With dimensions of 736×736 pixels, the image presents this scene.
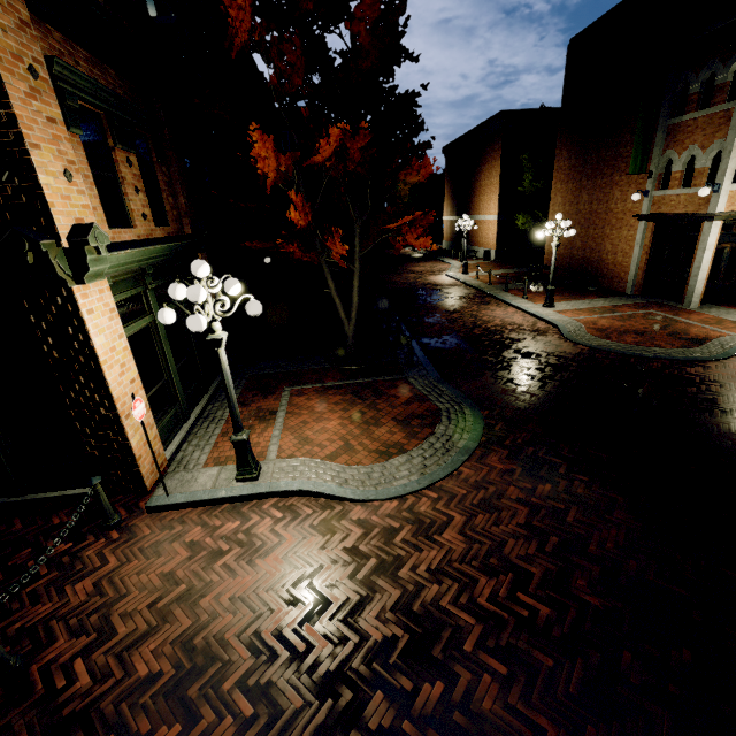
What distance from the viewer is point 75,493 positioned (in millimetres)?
6316

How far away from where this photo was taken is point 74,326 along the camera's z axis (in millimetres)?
5195

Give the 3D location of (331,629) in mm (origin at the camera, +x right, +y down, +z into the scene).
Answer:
(-406, 2935, 4129)

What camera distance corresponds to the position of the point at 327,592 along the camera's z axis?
4.54 metres

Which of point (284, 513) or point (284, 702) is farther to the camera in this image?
point (284, 513)

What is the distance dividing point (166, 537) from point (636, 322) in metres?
15.2

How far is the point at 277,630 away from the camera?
416 cm

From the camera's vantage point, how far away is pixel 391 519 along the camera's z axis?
557 cm

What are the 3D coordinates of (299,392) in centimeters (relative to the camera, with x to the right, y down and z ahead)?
(-179, 65, 962)

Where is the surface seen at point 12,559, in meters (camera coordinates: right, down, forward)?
(-5.18, 2.79, 5.36)

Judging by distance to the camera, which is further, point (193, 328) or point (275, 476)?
point (275, 476)

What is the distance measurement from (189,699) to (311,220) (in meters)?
8.88

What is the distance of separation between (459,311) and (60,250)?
14421 mm

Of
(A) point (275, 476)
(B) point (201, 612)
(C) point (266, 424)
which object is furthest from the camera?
(C) point (266, 424)

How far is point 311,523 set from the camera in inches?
220

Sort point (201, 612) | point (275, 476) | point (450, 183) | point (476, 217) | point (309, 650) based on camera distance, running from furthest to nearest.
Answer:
point (450, 183)
point (476, 217)
point (275, 476)
point (201, 612)
point (309, 650)

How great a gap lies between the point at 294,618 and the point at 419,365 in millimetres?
7484

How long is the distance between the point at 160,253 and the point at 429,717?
8328 millimetres

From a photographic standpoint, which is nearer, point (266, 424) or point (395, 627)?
point (395, 627)

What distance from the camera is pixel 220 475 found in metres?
6.61

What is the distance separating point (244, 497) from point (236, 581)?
4.95 feet

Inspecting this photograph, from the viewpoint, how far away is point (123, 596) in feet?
15.4

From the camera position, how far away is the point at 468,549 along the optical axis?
4.98 meters
